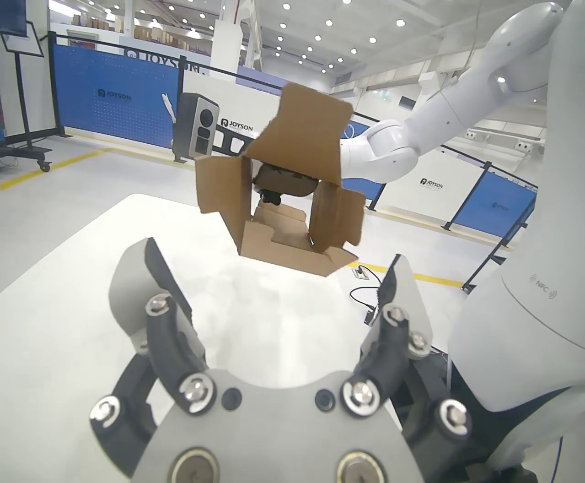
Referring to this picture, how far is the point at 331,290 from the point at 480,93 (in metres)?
0.465

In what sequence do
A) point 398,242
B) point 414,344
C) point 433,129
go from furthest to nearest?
point 398,242 → point 433,129 → point 414,344

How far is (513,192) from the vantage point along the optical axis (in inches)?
135.91

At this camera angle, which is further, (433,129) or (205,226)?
(205,226)

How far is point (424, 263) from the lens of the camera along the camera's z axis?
7.730 feet

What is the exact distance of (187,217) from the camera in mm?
591

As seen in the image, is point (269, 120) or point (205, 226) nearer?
point (205, 226)

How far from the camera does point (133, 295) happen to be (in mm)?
75

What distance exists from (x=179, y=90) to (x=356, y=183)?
8.541 feet

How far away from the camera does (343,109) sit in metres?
0.108

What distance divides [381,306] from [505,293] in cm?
36.9

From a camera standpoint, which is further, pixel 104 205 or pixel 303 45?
pixel 303 45

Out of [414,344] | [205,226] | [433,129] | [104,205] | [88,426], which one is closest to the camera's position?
[414,344]

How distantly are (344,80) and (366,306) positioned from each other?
671.7 centimetres

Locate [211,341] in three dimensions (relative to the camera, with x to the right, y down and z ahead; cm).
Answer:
(-12.2, 15.0, 31.7)

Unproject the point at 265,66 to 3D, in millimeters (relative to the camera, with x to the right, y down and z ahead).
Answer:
(-707, -4647, 5672)

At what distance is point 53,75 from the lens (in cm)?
212.0

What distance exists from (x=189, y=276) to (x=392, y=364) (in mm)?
417

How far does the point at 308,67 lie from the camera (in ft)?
19.161

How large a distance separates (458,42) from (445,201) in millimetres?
3202

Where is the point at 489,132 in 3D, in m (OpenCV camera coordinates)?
(3.936, -2.162, 4.317)

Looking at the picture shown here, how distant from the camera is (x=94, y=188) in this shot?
171.3 cm

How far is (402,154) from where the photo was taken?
1.387ft
